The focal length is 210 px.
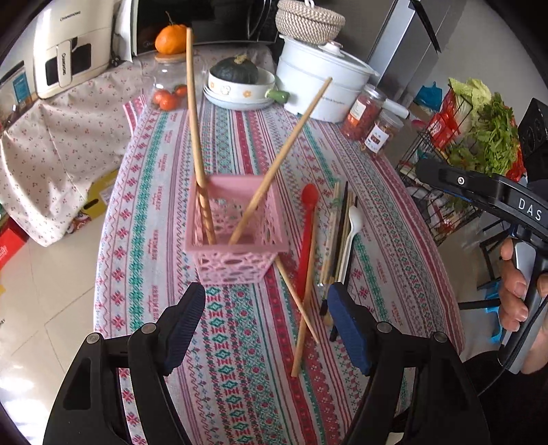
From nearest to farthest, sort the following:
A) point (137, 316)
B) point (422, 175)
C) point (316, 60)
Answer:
point (422, 175)
point (137, 316)
point (316, 60)

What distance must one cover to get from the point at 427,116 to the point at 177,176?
9.864 feet

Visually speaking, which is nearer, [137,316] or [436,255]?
[137,316]

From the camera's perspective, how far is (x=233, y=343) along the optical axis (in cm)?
20.3

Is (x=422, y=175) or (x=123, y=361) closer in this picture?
(x=123, y=361)

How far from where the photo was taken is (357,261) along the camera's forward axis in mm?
291

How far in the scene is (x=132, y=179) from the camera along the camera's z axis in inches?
10.60

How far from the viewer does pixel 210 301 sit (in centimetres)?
22.1

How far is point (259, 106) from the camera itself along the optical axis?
1.345ft

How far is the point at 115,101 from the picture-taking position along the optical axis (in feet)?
1.224

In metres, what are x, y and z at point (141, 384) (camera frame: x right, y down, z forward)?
(-0.040, 0.048, 0.044)

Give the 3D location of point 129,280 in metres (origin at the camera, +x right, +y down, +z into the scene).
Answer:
(-0.163, 0.058, 0.205)

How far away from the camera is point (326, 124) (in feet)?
1.552

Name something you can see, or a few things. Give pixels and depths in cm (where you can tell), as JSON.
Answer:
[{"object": "white pot", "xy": [301, 75], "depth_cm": 36.6}, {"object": "striped tablecloth", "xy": [240, 342], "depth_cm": 20.5}, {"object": "pink basket", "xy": [236, 240]}]

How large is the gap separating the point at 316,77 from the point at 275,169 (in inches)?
13.36

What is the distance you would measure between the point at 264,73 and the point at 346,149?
27.8cm

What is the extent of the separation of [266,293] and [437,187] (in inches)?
8.13

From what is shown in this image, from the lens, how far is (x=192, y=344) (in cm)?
19.2
